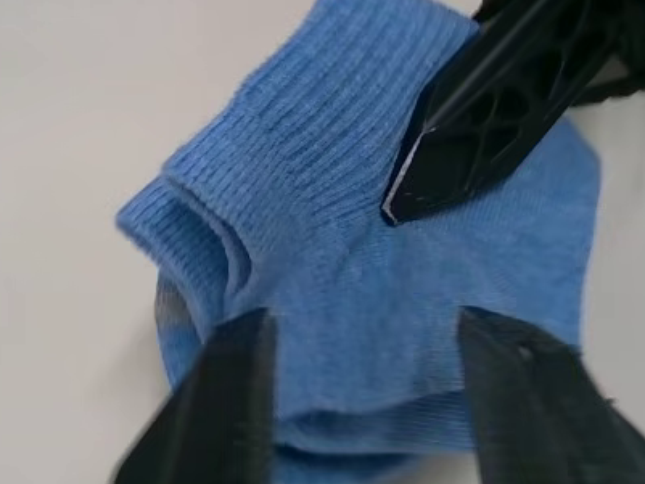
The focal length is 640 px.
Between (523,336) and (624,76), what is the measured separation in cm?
12.1

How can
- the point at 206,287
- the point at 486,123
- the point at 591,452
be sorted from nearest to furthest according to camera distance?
the point at 591,452 → the point at 206,287 → the point at 486,123

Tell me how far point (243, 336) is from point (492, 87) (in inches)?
3.49

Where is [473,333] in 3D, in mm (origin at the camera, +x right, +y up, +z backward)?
(21, -13, -90)

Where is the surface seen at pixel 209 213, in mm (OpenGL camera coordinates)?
(-19, 5, -106)

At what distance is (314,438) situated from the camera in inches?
4.83

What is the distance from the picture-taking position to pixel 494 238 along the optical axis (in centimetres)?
14.7

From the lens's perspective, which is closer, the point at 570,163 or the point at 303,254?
the point at 303,254

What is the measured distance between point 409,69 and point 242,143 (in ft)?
0.144

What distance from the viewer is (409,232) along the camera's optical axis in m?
0.141

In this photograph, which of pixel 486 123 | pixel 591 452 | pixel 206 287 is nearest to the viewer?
pixel 591 452

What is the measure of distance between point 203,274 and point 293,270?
20 millimetres

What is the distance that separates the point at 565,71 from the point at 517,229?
0.042 meters

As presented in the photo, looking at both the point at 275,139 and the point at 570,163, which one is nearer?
the point at 275,139

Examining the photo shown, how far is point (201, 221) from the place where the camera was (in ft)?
0.367

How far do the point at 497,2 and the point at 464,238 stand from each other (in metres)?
0.070

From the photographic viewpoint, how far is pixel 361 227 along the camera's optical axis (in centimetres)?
13.7

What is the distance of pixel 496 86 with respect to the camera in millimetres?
143

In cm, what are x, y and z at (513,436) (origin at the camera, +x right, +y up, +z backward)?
(2.2, -2.3, -7.4)

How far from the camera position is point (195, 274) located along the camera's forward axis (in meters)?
0.112

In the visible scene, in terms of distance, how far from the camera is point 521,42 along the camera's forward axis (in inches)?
5.81

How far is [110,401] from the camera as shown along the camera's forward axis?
0.160m
